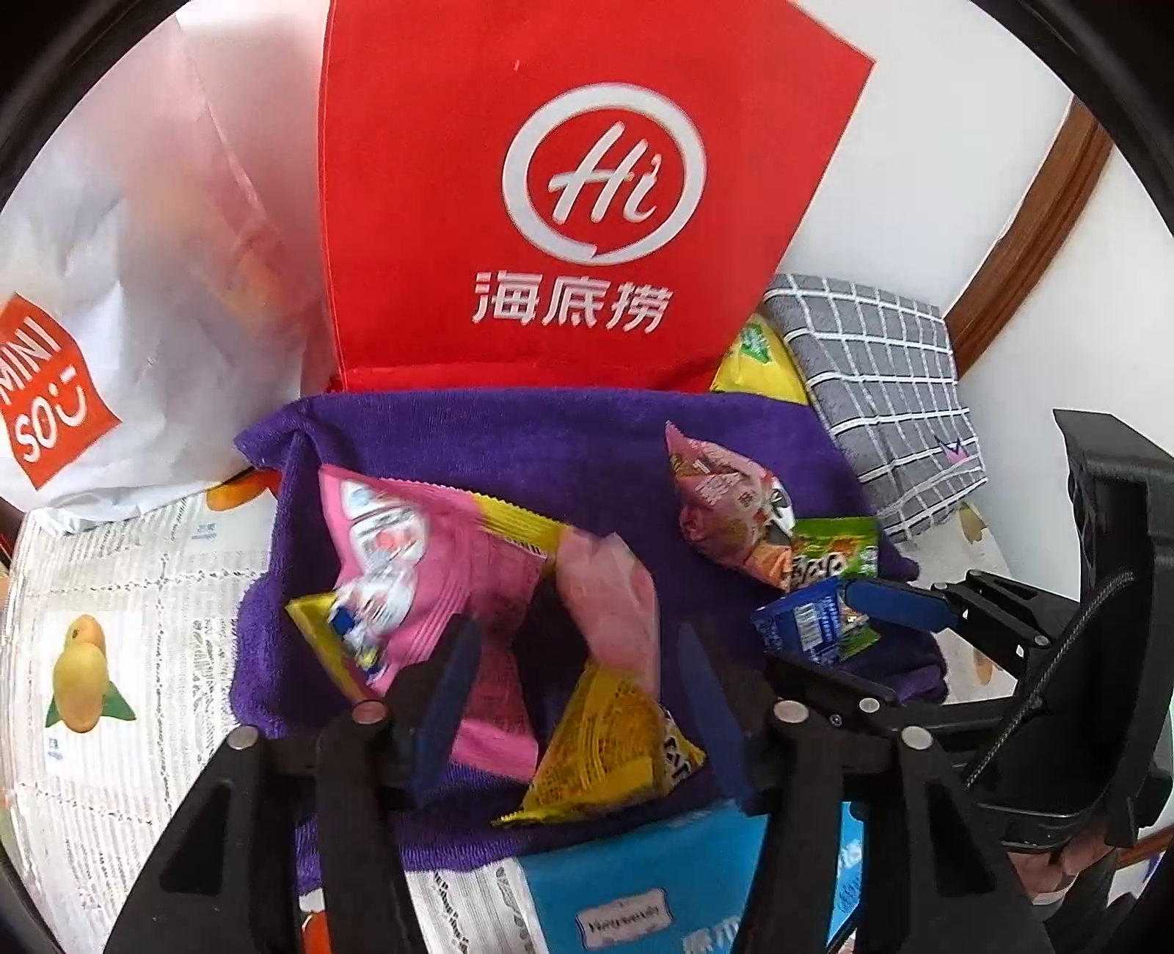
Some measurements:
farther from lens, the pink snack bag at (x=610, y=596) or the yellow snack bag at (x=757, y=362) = the yellow snack bag
